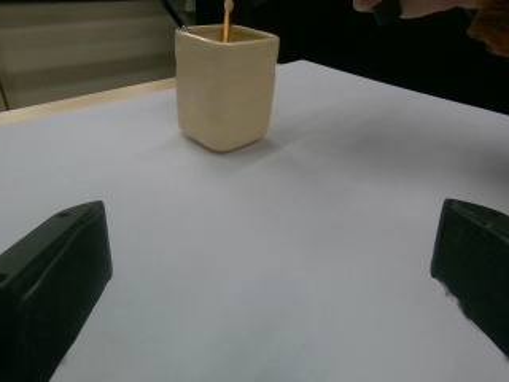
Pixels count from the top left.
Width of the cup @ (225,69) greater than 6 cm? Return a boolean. True
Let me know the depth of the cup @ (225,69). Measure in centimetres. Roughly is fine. 30 cm
